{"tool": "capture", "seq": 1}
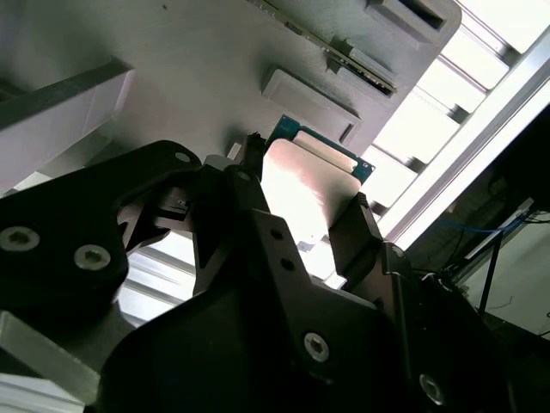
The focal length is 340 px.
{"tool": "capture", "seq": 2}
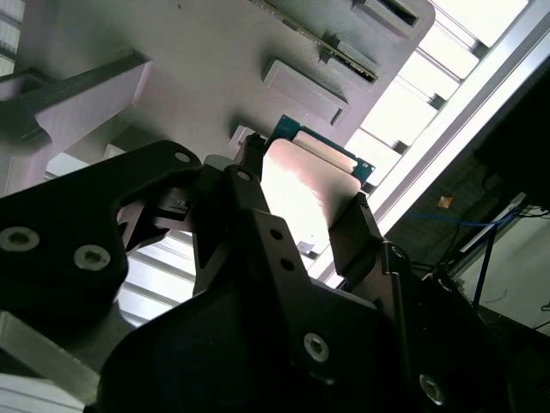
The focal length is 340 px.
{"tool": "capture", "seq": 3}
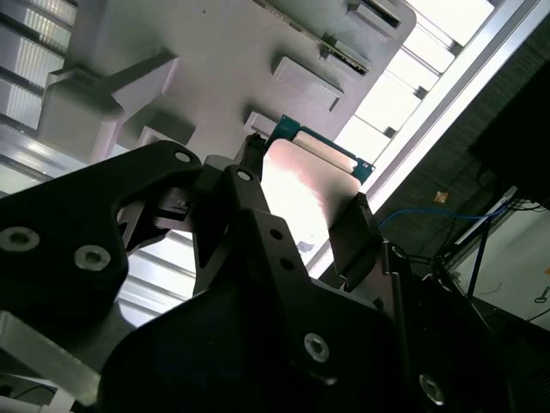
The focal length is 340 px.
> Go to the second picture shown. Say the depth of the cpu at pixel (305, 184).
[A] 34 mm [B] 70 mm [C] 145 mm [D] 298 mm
[C]
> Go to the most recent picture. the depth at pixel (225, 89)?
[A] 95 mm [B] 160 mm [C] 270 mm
[C]
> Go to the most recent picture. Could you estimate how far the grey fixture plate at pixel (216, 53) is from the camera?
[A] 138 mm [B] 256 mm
[B]
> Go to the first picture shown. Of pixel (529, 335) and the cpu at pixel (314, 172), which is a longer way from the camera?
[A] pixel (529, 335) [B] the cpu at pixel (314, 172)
[A]
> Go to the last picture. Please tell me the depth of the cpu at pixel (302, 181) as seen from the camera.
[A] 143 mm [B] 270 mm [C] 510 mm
[A]
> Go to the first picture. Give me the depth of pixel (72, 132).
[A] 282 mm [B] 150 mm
[B]
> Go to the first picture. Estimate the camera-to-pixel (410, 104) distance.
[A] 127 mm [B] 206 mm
[B]
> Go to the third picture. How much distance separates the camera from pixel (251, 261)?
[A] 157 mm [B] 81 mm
[B]
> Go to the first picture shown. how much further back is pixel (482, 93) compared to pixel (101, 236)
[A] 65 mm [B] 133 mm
[B]
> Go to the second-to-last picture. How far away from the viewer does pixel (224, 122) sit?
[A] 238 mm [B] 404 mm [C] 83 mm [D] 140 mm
[A]
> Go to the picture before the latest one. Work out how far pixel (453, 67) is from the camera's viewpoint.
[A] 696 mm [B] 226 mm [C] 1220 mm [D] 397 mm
[B]
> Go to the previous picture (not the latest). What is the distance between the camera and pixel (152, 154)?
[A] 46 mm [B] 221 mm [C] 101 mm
[C]
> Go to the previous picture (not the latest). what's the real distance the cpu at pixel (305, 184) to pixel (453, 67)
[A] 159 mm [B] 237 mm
[A]
